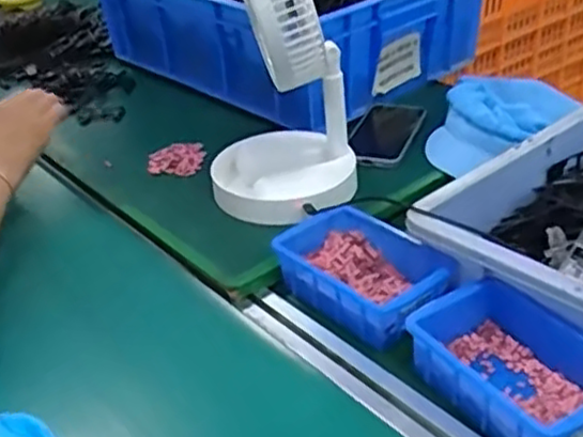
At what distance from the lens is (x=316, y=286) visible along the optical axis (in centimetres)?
67.0

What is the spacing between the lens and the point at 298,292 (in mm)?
686

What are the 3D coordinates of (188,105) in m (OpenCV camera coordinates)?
(-0.142, -0.157, 1.010)

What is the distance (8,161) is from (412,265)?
450mm

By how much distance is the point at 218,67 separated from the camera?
100.1cm

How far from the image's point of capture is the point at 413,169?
2.725ft

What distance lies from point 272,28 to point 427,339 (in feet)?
0.96

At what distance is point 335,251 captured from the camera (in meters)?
0.71

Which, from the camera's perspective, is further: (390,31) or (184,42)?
(184,42)

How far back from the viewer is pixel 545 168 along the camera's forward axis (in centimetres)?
73.3

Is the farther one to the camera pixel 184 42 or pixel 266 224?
pixel 184 42

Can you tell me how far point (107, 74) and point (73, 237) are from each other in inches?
14.71

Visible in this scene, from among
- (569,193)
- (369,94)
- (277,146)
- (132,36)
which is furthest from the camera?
(132,36)

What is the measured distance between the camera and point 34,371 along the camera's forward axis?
0.72 meters

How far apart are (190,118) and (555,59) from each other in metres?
0.86

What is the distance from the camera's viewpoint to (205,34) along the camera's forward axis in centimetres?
96.6

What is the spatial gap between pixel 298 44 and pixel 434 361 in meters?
0.29

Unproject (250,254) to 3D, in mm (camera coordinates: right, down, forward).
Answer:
(-40, 36, 722)

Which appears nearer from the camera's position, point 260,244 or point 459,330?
point 459,330

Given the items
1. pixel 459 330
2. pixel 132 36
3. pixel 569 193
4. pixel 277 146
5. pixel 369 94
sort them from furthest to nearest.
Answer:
pixel 132 36 → pixel 369 94 → pixel 277 146 → pixel 569 193 → pixel 459 330

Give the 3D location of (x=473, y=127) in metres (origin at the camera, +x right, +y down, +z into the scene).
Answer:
(0.198, -0.099, 0.817)

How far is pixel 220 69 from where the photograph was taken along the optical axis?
1004mm

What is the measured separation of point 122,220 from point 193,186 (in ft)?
0.29
